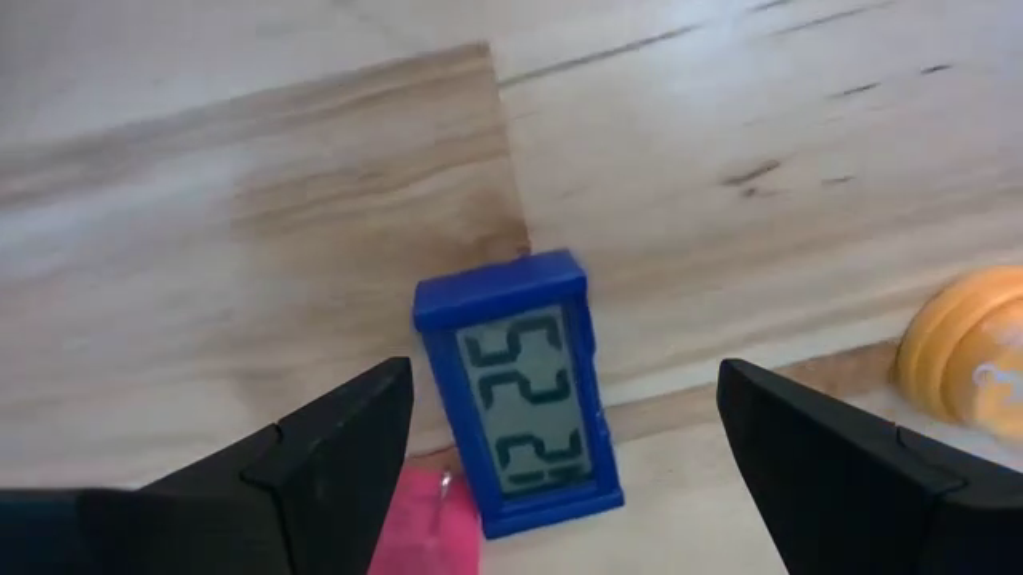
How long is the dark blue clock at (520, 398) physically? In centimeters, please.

6.1

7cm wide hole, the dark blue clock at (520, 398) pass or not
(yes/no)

Yes

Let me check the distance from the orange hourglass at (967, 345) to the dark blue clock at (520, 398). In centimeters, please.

10.6

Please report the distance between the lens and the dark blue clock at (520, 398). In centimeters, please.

10.7

